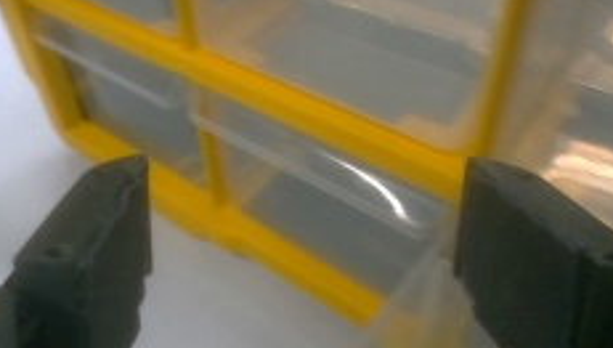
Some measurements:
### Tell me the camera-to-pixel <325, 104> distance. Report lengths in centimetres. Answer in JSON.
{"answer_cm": 20.6}

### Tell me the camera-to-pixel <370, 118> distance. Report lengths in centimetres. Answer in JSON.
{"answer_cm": 19.7}

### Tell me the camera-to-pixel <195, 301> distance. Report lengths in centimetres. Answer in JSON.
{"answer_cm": 28.8}

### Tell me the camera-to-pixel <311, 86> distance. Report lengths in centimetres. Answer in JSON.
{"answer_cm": 20.7}

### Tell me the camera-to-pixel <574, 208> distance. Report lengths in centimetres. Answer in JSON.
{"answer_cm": 8.6}

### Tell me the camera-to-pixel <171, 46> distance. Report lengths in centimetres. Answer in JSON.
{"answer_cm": 23.6}

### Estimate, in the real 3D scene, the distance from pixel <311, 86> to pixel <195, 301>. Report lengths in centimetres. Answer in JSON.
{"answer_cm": 13.7}

